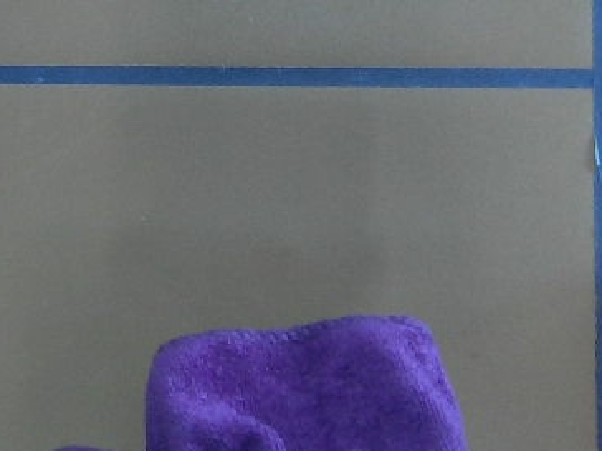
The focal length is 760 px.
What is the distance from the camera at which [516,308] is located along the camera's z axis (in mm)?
385

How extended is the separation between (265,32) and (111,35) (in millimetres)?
81

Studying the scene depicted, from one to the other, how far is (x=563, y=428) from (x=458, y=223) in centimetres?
10.8

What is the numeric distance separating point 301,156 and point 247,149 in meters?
0.03

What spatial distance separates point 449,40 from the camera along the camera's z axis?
39.1cm

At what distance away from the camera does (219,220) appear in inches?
15.18

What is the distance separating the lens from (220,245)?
385 millimetres

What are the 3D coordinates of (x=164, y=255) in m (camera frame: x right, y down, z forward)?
(-0.069, 0.015, 0.385)

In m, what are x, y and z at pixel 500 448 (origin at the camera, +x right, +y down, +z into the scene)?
(0.094, 0.106, 0.382)

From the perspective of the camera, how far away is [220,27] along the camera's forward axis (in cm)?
39.0

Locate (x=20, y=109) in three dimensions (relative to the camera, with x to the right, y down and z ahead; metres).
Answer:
(-0.147, -0.061, 0.387)

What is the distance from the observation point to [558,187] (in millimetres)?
388

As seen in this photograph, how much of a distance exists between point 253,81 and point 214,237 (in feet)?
0.27

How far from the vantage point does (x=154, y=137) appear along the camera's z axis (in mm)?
387

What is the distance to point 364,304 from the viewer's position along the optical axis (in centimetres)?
38.5

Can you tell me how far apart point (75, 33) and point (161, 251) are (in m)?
0.12

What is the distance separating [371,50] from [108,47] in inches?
5.37

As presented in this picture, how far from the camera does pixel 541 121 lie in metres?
0.39
